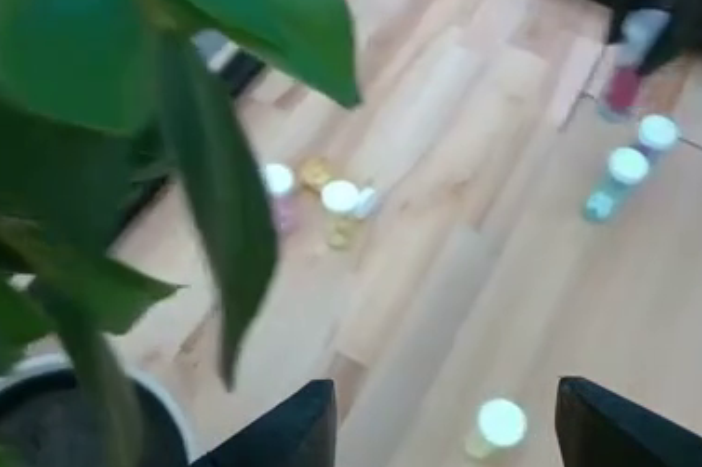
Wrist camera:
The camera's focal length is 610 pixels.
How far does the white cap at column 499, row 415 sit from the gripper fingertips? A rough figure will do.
0.23 metres.
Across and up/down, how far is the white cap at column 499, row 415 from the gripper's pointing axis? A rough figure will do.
Right by 0.05 metres; down by 0.12 metres.
